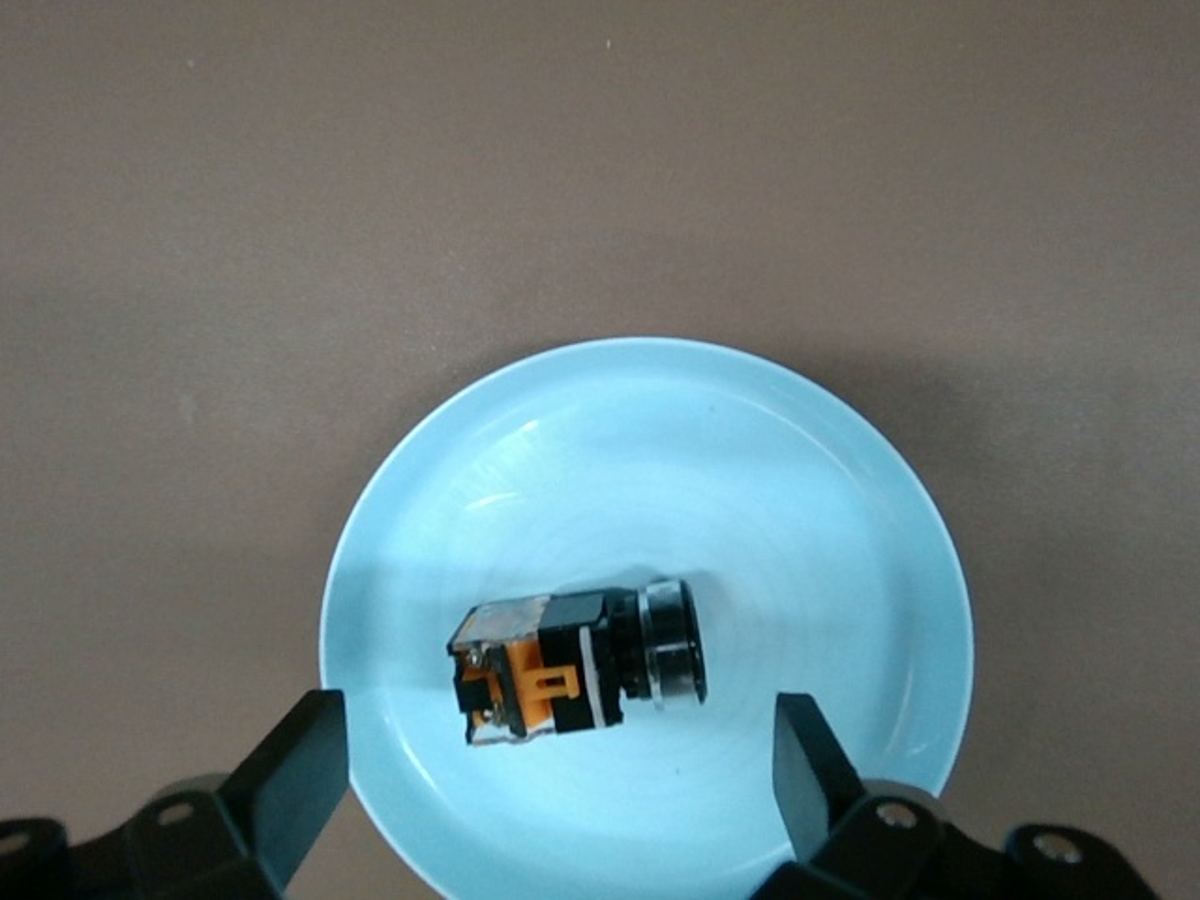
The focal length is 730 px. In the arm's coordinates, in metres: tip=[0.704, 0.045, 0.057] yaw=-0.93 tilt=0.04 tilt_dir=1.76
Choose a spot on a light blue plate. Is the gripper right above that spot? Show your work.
Light blue plate: pixel (657, 471)
Going straight down, the gripper lands at: (570, 689)
Offset right in the image: about 0.024 m
Offset up in the image: about 0.054 m
Image right, in the arm's axes = (cos(yaw), sin(yaw)) = (cos(-0.93), sin(-0.93)) = (0.598, -0.802)
Image up, in the arm's axes = (-sin(yaw), cos(yaw)) = (0.802, 0.598)
Move = offset right * image right + offset up * image up = 0.024 * (0.598, -0.802) + 0.054 * (0.802, 0.598) = (0.058, 0.013) m
New position = tip + move = (0.704, 0.045) + (0.058, 0.013) = (0.762, 0.058) m
Distance to move = sqrt(0.058^2 + 0.013^2) = 0.059 m
Lined up (within 0.02 m)? 0.059 >= 0.02, so no
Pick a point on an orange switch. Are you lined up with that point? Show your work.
Orange switch: pixel (572, 664)
Going straight down, the gripper lands at: (570, 689)
Offset right in the image: about 0.001 m
Offset up in the image: about 0.007 m
Image right, in the arm's axes = (cos(yaw), sin(yaw)) = (cos(-0.93), sin(-0.93)) = (0.598, -0.802)
Image up, in the arm's axes = (-sin(yaw), cos(yaw)) = (0.802, 0.598)
Move = offset right * image right + offset up * image up = 0.001 * (0.598, -0.802) + 0.007 * (0.802, 0.598) = (0.006, 0.003) m
New position = tip + move = (0.704, 0.045) + (0.006, 0.003) = (0.710, 0.048) m
Distance to move = sqrt(0.006^2 + 0.003^2) = 0.007 m
Lined up (within 0.02 m)? 0.007 < 0.02, so yes
